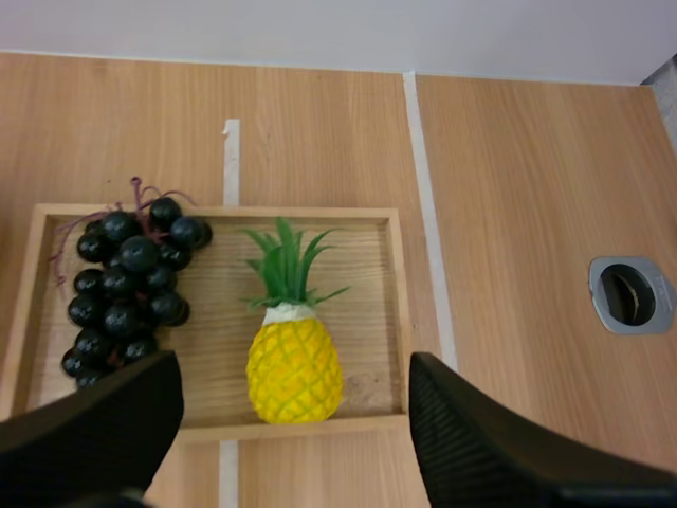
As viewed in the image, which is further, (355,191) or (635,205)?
(635,205)

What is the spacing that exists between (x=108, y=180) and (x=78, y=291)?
109mm

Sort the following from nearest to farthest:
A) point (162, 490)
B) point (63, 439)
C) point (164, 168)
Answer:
point (63, 439), point (162, 490), point (164, 168)

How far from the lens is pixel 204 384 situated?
10.94 inches

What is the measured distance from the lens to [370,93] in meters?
0.380

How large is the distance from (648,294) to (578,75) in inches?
8.90

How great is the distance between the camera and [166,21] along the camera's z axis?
322mm

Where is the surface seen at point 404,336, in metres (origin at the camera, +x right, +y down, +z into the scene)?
(0.045, 0.055, 0.292)

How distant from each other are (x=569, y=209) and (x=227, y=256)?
30.5cm

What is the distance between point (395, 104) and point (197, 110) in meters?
0.177

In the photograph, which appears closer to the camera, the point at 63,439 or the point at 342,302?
the point at 63,439

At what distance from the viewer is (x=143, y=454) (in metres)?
0.095

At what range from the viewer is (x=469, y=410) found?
0.261 feet

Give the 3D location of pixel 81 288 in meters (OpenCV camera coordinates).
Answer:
(-0.161, 0.019, 0.253)

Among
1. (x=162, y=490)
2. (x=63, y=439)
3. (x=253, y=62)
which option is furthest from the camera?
(x=253, y=62)

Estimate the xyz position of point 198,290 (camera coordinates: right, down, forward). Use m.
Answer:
(-0.103, 0.023, 0.296)

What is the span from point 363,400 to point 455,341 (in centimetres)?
8.8

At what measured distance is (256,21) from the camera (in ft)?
1.071

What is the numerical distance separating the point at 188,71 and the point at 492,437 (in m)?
0.387

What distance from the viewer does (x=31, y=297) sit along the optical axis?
26.6 cm

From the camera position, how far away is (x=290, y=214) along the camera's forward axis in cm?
30.8

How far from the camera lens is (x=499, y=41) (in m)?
0.363

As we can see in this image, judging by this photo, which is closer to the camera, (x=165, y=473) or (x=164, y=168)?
(x=165, y=473)
